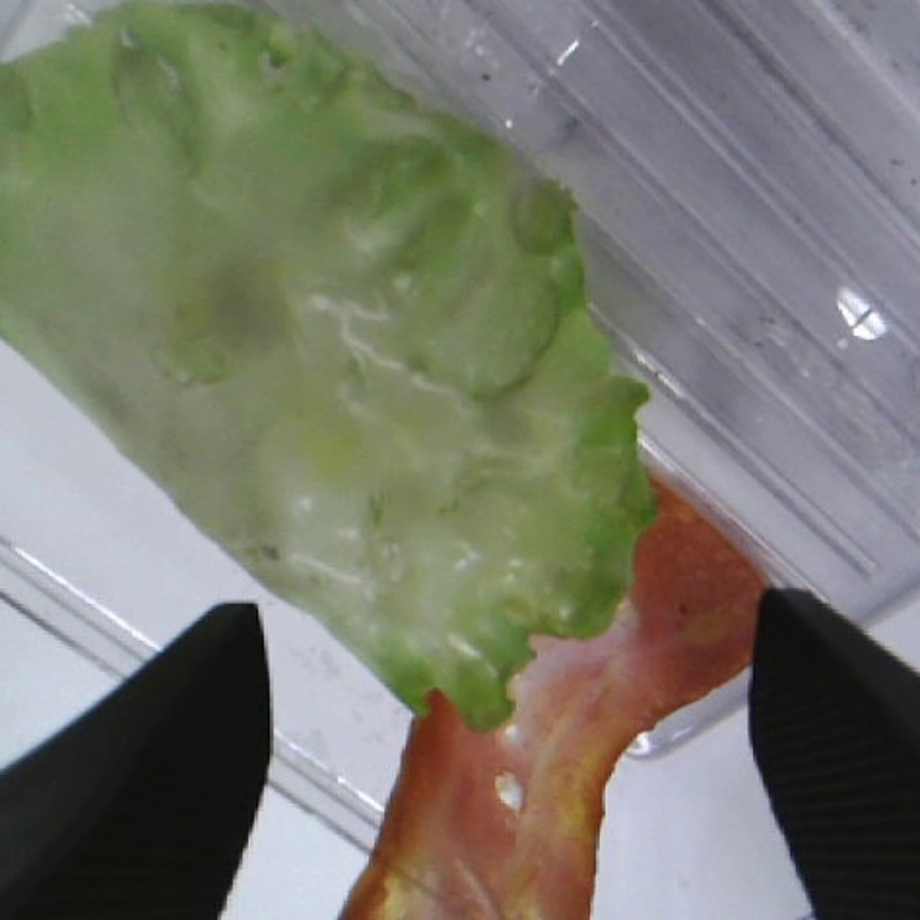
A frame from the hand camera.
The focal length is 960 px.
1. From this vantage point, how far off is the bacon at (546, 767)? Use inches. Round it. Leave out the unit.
7
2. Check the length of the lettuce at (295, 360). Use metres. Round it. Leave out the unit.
0.11
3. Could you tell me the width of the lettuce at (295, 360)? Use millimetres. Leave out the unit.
68
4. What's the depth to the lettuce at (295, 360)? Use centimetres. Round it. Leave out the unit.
13
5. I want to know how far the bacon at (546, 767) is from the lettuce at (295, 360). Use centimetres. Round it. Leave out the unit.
9
